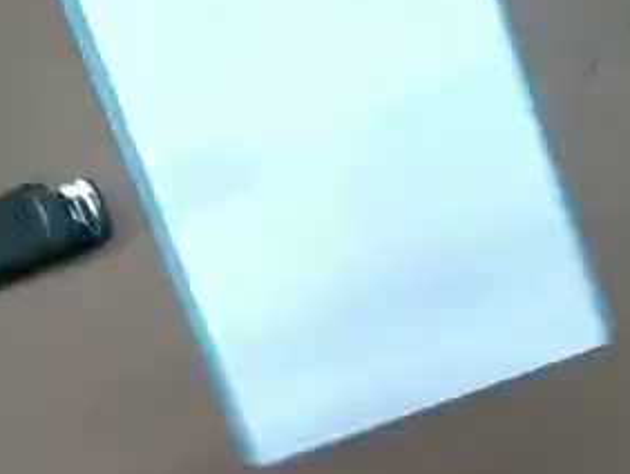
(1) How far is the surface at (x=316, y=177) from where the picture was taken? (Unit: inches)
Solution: The surface at (x=316, y=177) sits about 19.4 inches away.
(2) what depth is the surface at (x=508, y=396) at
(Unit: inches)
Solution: 19.7 inches or so.
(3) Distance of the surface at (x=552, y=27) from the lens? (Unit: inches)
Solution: It's about 19.3 inches away.
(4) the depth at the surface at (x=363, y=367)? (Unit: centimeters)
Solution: 49.8 centimeters or so.
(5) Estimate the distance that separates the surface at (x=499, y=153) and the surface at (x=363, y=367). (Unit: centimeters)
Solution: About 14.1 centimeters.
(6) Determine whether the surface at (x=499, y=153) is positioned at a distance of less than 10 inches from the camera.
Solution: No.
